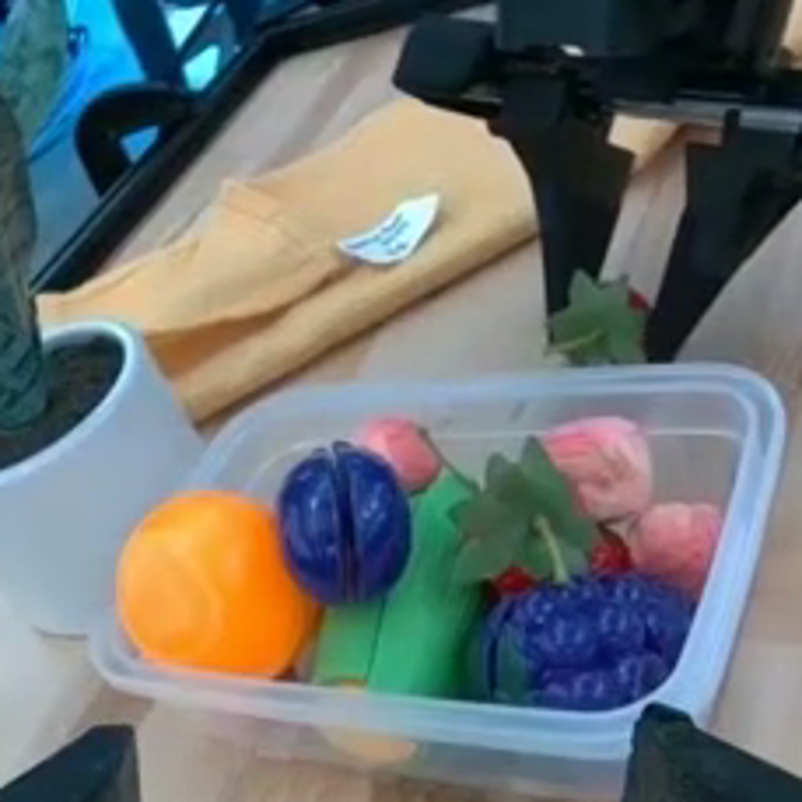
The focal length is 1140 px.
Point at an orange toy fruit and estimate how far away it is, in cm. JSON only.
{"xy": [211, 607], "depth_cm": 29.4}
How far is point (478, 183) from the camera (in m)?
0.518
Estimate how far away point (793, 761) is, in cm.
26.8
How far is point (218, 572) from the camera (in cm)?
29.4
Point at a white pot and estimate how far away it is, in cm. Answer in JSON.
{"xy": [40, 520], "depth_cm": 38.0}
